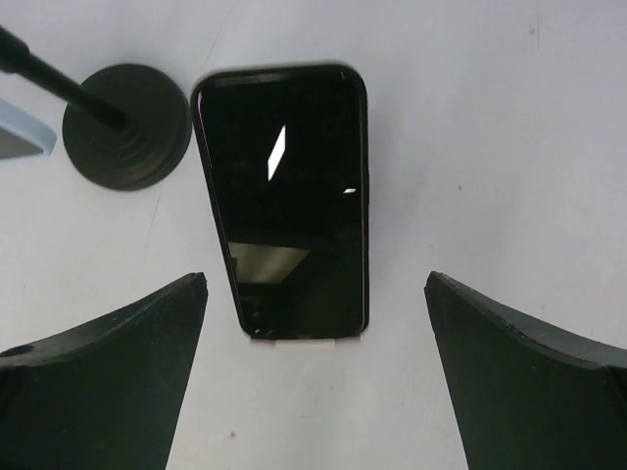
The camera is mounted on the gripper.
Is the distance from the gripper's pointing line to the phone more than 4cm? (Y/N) N
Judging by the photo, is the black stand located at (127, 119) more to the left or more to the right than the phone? left
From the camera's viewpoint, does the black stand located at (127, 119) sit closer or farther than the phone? farther
